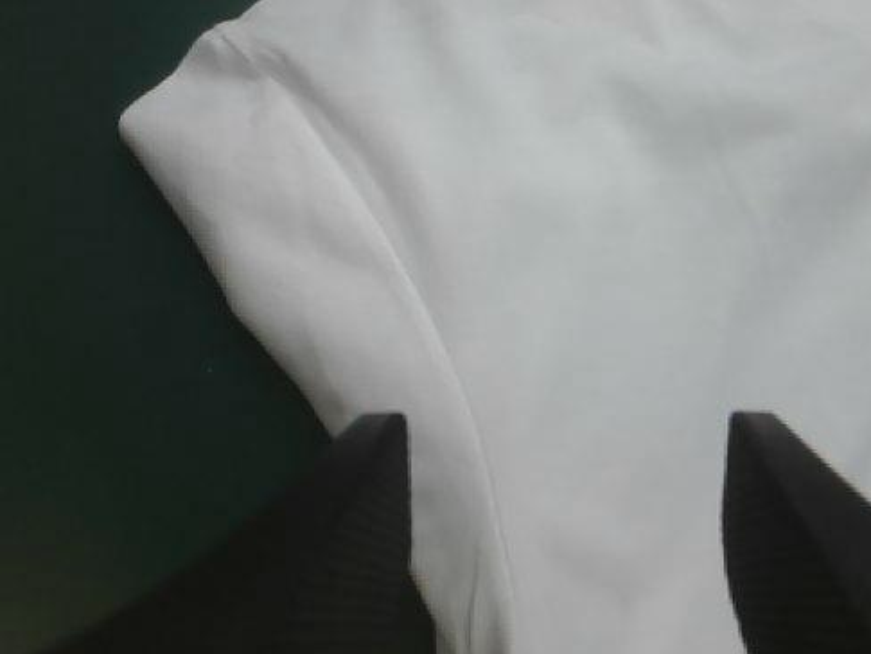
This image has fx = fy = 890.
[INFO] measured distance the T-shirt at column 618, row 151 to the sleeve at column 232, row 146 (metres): 0.115
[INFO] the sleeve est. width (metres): 0.045
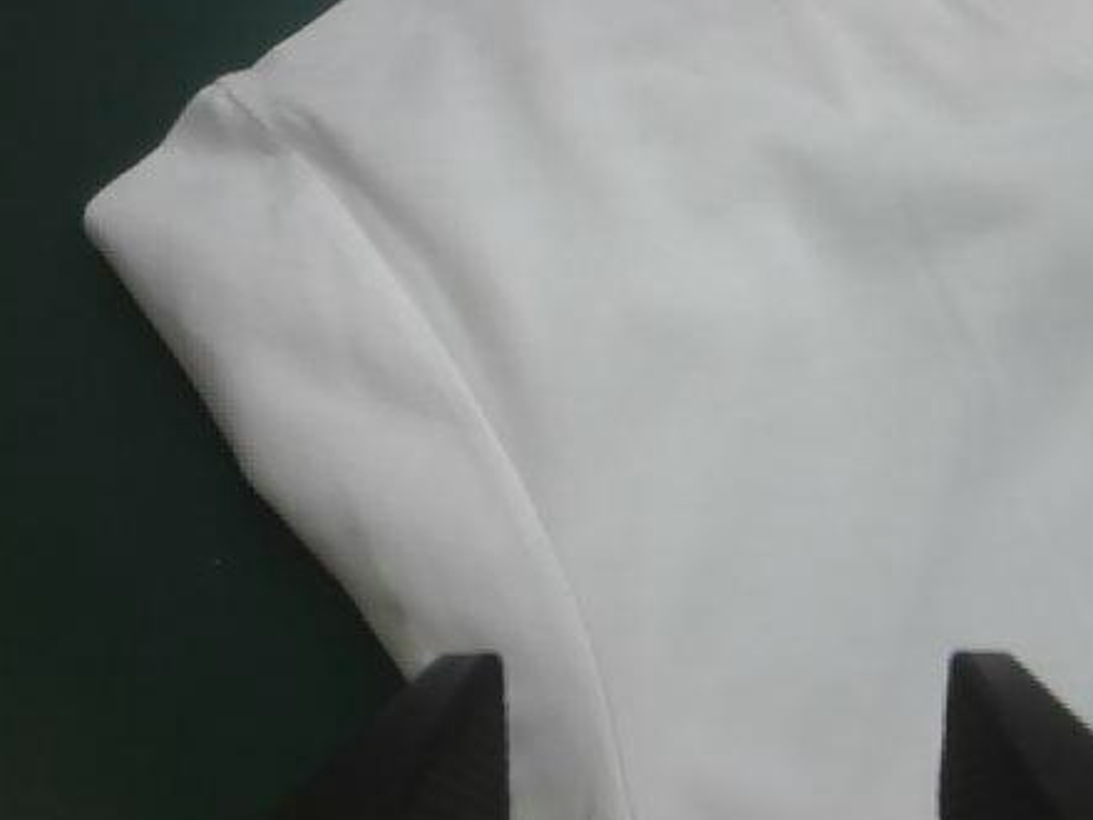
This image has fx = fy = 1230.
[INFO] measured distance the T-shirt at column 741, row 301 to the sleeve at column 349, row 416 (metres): 0.088
